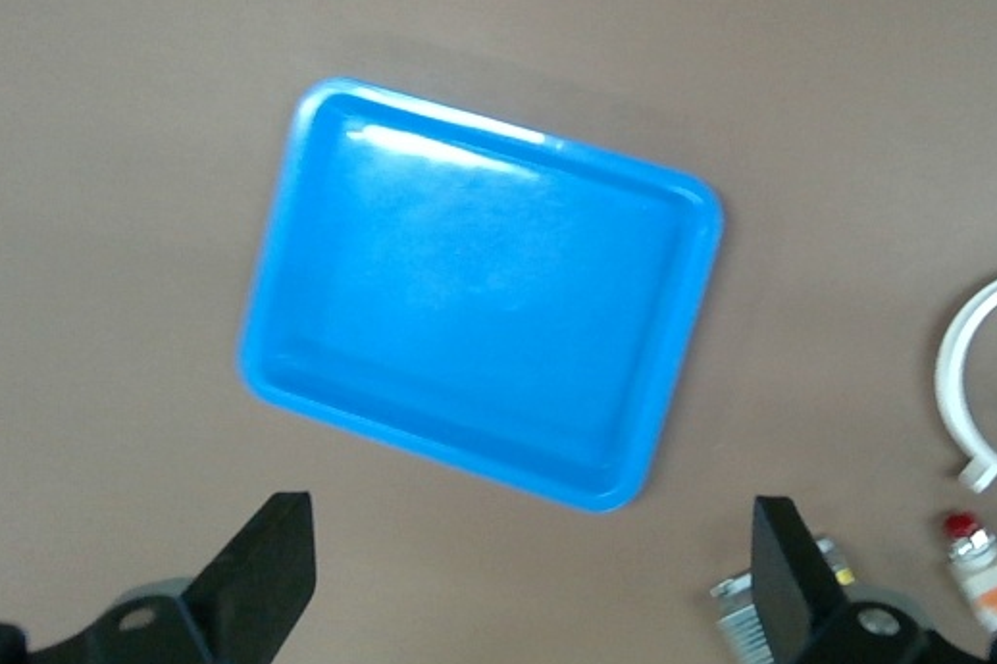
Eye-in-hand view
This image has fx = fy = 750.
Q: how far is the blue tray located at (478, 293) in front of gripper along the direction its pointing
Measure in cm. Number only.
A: 43.0
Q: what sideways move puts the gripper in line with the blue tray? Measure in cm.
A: left: 7.1
